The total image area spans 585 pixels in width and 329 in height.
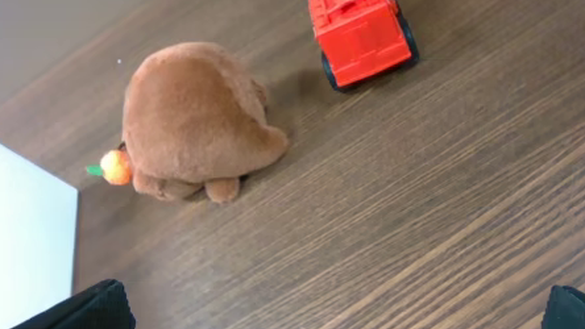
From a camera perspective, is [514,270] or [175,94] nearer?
[514,270]

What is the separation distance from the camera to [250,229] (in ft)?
0.919

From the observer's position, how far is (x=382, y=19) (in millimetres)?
240

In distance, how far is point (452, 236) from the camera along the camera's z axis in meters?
0.214

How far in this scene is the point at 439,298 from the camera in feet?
0.662

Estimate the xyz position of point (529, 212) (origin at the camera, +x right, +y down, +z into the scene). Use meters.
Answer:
(0.117, 0.024, 0.202)

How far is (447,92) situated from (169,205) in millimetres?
215

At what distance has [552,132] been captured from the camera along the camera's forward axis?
8.53 inches

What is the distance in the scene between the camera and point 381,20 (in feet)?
0.788

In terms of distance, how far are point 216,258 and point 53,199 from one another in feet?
0.538

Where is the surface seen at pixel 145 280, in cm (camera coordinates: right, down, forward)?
(-9.7, 7.7, 29.9)

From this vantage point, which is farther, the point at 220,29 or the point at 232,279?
the point at 220,29

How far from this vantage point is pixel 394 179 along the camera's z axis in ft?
0.815

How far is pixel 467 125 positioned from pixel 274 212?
131 millimetres

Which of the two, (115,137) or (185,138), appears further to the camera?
(115,137)

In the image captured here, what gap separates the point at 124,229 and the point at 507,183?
27.1cm

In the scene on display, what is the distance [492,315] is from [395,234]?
0.204ft

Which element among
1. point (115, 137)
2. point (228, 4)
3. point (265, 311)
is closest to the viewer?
point (265, 311)

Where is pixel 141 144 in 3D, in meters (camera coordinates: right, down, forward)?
(-0.090, -0.013, 0.269)

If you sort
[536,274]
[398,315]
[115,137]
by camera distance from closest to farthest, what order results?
[536,274]
[398,315]
[115,137]

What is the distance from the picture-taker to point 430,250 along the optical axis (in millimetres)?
216

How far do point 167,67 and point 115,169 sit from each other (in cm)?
9.2

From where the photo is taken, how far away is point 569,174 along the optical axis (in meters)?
0.201
